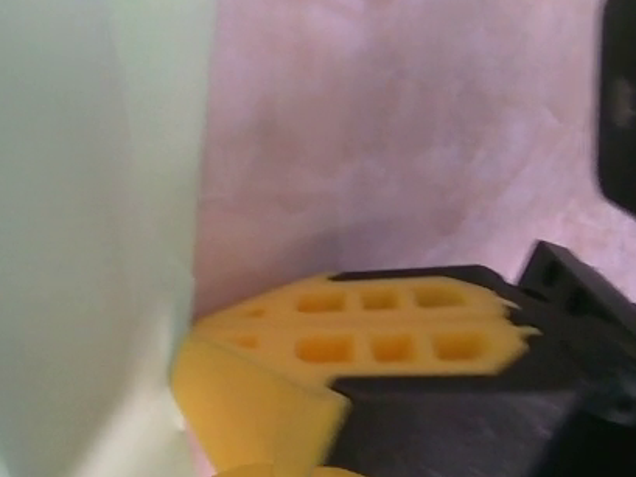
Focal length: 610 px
Compute the depth of the point at (440, 255) in camera coordinates. Answer: ~20 cm
How far apart are the point at (327, 87) and the point at (66, 319) in real space, point to point? Answer: ~7 cm
Looking at this photo, what's the depth of the point at (66, 319)? Answer: ~10 cm
In terms of depth, which comes first from the camera: the point at (327, 87) or the point at (554, 456)? Answer: the point at (554, 456)
